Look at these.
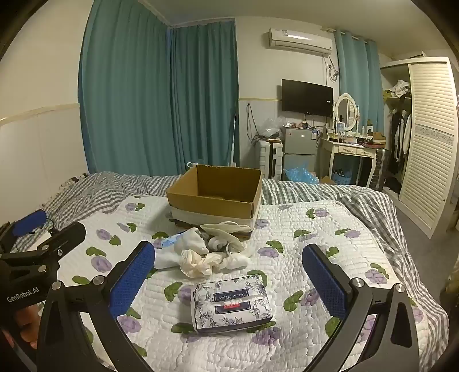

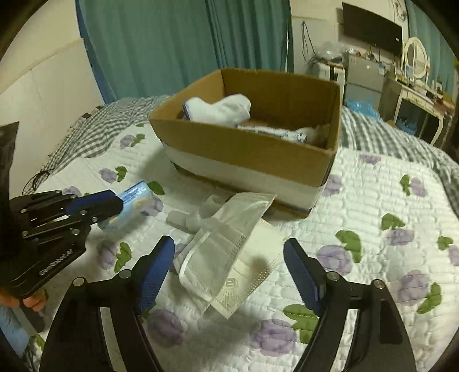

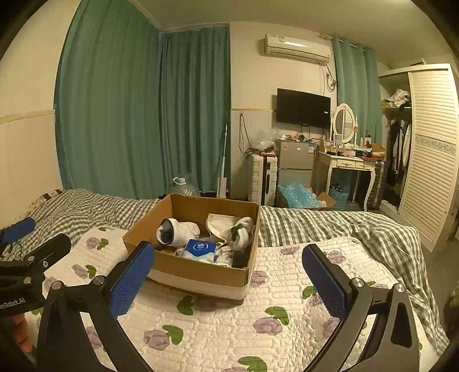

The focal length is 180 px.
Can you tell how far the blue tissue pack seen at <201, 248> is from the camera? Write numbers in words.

Thirty centimetres.

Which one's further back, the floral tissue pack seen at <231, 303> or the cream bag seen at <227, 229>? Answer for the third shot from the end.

The cream bag.

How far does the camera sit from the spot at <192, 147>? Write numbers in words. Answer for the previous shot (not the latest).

Nineteen centimetres.

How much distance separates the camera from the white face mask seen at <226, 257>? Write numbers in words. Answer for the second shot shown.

Thirteen centimetres.

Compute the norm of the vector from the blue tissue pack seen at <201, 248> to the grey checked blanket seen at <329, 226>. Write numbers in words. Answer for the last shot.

Thirty-nine centimetres.

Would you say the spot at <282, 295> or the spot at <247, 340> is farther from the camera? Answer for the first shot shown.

The spot at <282, 295>.

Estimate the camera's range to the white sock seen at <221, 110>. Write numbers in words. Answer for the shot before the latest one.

Twenty-four centimetres.

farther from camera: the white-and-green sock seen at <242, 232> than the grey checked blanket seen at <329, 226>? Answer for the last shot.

No.

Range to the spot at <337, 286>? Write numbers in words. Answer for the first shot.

Six centimetres.

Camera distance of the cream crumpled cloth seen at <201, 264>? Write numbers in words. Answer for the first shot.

Thirty-one centimetres.

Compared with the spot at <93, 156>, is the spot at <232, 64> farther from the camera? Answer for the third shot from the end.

Yes.

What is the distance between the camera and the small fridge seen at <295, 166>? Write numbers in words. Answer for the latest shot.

One hundred seventy-nine centimetres.

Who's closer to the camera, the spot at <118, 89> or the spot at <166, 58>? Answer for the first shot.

The spot at <118, 89>.

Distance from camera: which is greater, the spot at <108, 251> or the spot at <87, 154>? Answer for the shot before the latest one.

The spot at <87, 154>.

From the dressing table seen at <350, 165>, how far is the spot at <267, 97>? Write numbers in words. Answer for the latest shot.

One hundred twenty-nine centimetres.

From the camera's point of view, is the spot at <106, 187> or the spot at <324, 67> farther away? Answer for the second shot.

The spot at <324, 67>.

